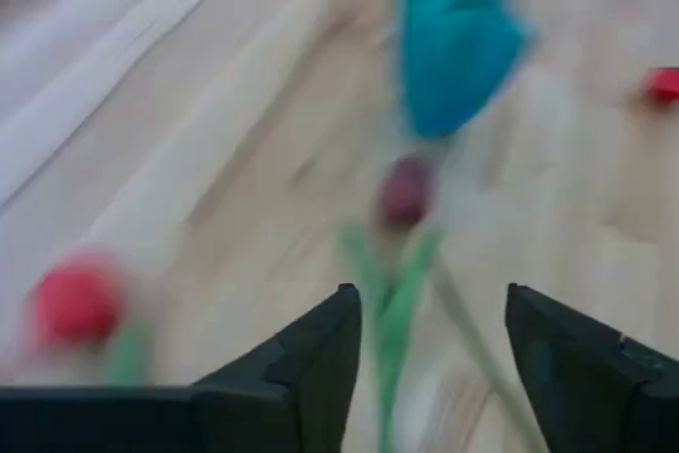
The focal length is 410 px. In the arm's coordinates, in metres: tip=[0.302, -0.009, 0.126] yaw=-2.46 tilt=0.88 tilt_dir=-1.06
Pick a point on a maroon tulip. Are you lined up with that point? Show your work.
Maroon tulip: pixel (406, 190)
Going straight down, the gripper lands at: (369, 382)
Gap right in the picture ≈ 0.015 m
Gap up in the picture ≈ 0.109 m
Picture right, in the arm's axes = (cos(yaw), sin(yaw)) = (cos(-2.46), sin(-2.46)) = (-0.777, -0.630)
Picture up, in the arm's axes = (-sin(yaw), cos(yaw)) = (0.630, -0.777)
Move = gap right × picture right + gap up × picture up = 0.015 × (-0.777, -0.630) + 0.109 × (0.630, -0.777) = (0.057, -0.094) m
Goal = tip + move = (0.302, -0.009) + (0.057, -0.094) = (0.359, -0.103) m
Length of the move = √(0.057² + (-0.094)²) = 0.110 m
Lined up (within 0.02 m)? 0.110 ≥ 0.02, so no
